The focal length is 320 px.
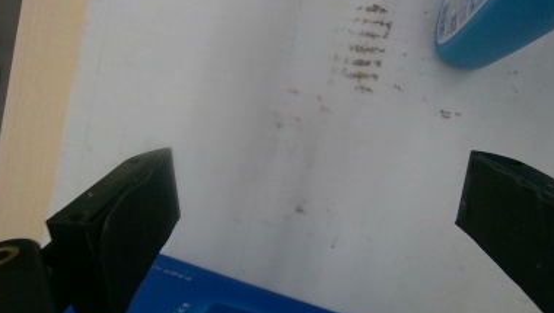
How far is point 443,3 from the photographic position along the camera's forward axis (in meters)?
0.234

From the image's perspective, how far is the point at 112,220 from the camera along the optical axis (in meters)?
0.066

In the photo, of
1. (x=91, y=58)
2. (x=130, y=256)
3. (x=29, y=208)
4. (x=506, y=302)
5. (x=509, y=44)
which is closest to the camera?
(x=130, y=256)

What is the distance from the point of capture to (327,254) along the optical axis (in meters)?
0.276

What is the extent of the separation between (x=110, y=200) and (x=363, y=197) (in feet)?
0.752

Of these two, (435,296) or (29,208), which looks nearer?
(435,296)

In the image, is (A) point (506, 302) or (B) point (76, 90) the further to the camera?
(B) point (76, 90)

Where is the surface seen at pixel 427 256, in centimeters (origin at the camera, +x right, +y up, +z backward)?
(12.7, -8.4, -26.2)

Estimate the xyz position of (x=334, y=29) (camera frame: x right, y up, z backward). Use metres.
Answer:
(0.049, 0.107, -0.263)

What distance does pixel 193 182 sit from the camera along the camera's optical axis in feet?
0.966

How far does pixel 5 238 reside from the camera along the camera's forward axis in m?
0.359

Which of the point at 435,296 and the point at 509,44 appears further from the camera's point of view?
the point at 435,296

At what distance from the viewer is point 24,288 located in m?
0.053

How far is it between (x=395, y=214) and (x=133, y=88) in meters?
0.263

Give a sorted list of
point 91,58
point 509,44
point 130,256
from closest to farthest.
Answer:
1. point 130,256
2. point 509,44
3. point 91,58

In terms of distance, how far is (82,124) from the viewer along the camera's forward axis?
0.311 metres

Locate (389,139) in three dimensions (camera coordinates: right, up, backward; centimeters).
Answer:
(9.4, 1.5, -26.1)

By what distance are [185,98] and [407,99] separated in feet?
0.635

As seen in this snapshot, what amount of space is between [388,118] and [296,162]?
3.36 inches

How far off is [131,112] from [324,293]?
0.795ft

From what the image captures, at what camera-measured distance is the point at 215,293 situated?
263mm

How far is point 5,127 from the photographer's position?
352mm

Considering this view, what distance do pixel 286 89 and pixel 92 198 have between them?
220 mm
